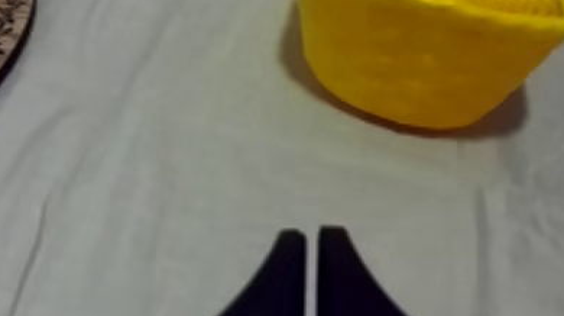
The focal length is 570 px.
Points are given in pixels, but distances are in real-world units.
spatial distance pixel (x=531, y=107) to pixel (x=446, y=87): 11.9 cm
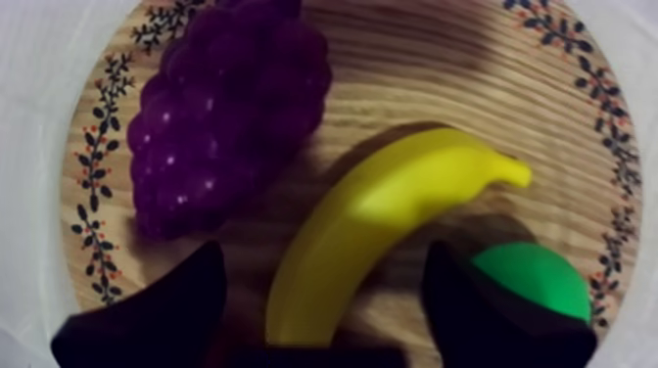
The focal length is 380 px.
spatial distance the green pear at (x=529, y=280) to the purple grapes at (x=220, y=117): 11.9 cm
